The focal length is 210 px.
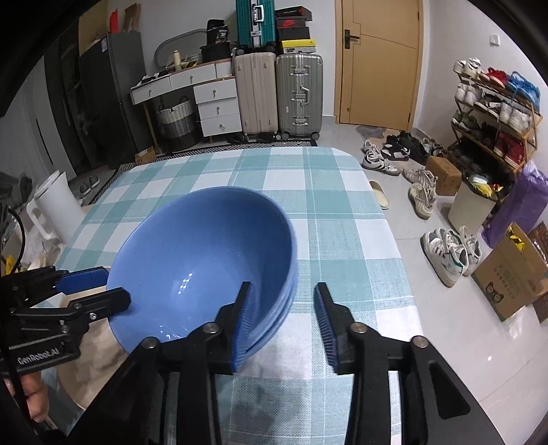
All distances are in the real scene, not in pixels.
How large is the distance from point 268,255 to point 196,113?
214.7cm

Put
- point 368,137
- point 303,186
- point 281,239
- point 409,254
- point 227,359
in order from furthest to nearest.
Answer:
1. point 368,137
2. point 409,254
3. point 303,186
4. point 281,239
5. point 227,359

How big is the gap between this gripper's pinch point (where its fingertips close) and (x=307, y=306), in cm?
12.5

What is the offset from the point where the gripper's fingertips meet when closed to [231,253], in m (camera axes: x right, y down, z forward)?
(-0.062, -0.016, 0.107)

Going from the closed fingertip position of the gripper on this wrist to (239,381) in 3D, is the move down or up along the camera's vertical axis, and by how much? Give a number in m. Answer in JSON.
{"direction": "down", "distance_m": 0.121}

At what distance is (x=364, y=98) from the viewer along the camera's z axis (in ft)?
6.202

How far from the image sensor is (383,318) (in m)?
0.220

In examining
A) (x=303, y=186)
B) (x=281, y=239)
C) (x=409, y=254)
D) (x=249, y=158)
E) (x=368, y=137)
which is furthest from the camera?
(x=368, y=137)

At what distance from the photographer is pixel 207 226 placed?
0.756 ft

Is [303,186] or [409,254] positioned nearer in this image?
[303,186]

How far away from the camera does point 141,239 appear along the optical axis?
0.192 m

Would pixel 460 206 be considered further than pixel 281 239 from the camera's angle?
Yes

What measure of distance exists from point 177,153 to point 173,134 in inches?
8.57

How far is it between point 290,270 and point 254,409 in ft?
0.538

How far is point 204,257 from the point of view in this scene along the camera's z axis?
238 mm

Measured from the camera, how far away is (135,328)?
14.0cm

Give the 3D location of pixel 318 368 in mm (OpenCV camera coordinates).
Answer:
(36, 142, 190)

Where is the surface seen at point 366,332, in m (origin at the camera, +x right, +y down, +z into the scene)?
(0.034, 0.039, 0.074)

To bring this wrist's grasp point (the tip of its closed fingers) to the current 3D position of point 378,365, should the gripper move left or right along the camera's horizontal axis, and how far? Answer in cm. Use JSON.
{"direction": "right", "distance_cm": 3.1}

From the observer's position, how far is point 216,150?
5.631 feet

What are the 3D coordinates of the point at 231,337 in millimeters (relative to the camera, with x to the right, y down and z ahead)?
(-21, 40, 74)

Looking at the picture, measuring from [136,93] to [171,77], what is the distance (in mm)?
416

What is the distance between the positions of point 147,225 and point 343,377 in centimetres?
26.9

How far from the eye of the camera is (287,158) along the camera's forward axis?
0.494m

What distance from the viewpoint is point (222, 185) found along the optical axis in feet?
1.406

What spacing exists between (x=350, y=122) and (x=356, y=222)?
7.716ft

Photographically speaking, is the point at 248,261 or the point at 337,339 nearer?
the point at 337,339
